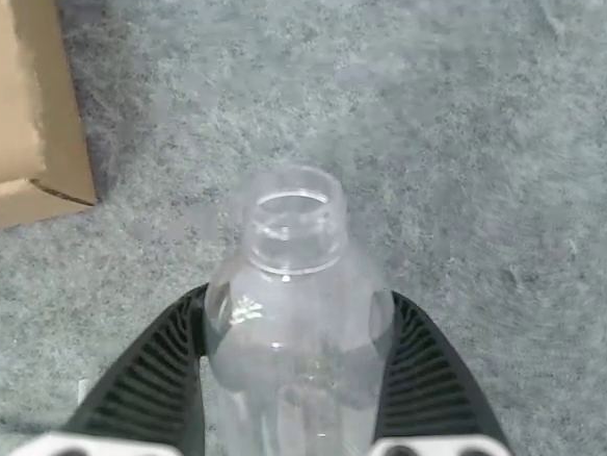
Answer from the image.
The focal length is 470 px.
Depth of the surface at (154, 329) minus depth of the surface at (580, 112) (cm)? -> About -10.4 centimetres
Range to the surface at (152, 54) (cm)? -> About 21.3 centimetres
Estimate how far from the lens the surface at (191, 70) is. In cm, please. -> About 21.2 centimetres
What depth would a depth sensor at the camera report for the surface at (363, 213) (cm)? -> About 20.8 centimetres
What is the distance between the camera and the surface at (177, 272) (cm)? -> About 20.5 centimetres
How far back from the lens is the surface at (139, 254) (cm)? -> About 20.6 centimetres
